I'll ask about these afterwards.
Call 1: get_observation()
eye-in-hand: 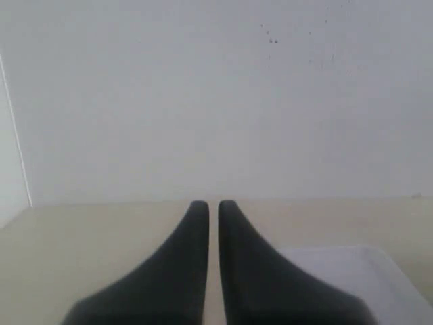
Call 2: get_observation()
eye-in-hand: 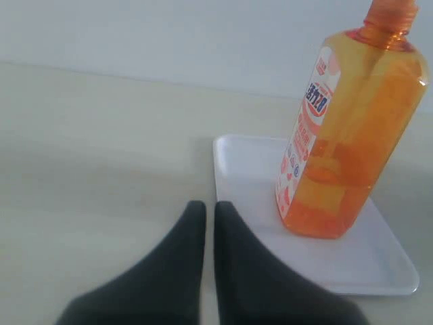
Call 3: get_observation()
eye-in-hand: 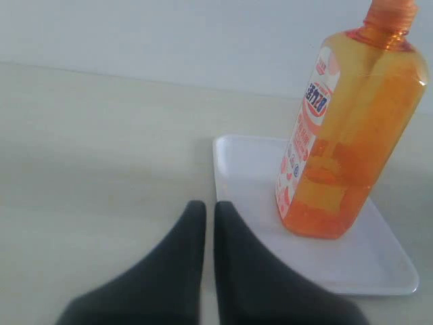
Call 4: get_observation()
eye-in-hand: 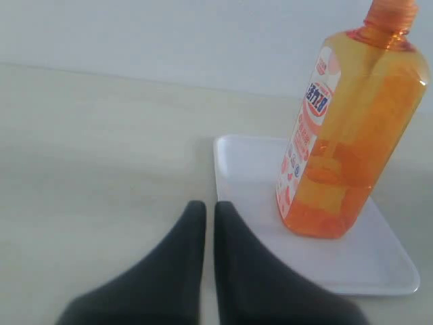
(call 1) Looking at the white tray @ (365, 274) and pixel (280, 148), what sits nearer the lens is the white tray @ (365, 274).
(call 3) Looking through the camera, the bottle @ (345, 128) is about 29.9 centimeters away.
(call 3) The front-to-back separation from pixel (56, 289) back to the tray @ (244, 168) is 17.4 centimeters.
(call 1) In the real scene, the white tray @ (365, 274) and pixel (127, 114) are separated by 48.3 centimeters, point to point.
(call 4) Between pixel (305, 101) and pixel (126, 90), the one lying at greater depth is pixel (126, 90).
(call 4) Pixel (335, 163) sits 32.0 centimeters from the camera.
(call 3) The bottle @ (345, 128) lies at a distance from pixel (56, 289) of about 28.5 centimeters.
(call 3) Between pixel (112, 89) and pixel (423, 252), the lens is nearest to pixel (423, 252).
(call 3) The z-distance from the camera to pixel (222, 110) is 59.9 centimeters.
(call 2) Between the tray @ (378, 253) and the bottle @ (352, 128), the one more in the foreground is the bottle.
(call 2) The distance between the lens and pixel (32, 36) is 60.8 centimeters.
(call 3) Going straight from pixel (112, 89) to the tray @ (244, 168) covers 30.8 centimeters.
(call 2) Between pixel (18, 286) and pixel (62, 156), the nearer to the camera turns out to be pixel (18, 286).
